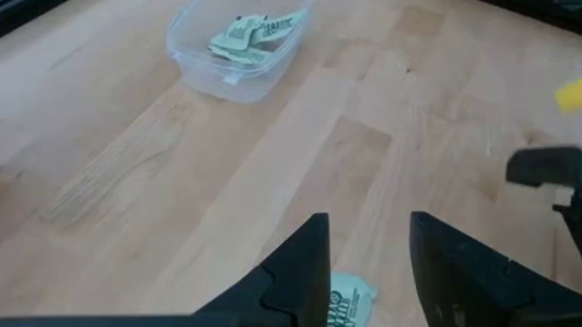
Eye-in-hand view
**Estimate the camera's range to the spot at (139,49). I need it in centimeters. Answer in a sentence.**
The depth of the spot at (139,49) is 36.9 cm.

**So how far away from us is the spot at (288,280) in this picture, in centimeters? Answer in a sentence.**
Seen from the camera, the spot at (288,280) lies at a depth of 6.9 cm.

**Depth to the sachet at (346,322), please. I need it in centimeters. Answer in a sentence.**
Measured from the camera, the sachet at (346,322) is 23.1 cm away.

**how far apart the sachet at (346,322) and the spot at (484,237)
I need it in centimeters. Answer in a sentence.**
The straight-line distance between the sachet at (346,322) and the spot at (484,237) is 11.8 cm.

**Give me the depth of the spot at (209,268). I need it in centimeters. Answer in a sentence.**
Relative to the camera, the spot at (209,268) sits at a depth of 25.0 cm.

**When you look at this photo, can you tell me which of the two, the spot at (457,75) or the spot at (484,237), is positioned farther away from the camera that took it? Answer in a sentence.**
In terms of distance to the camera, between the spot at (457,75) and the spot at (484,237) the larger belongs to the spot at (457,75).

